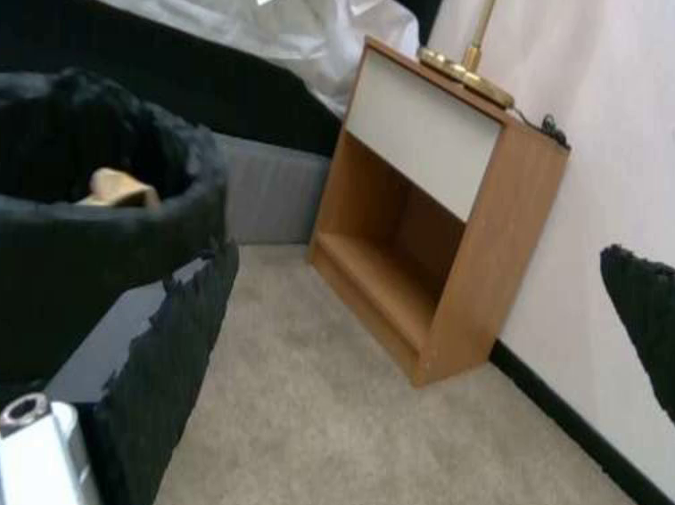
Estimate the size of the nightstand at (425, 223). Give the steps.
Physical size ~ 50.5 cm
Edges: (326, 184), (528, 265)
Apparent size = sqrt((528 - 326)**2 + (265 - 184)**2) = 218 px
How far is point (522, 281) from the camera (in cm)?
107.6
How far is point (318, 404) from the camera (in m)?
0.720
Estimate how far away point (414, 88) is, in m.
0.881
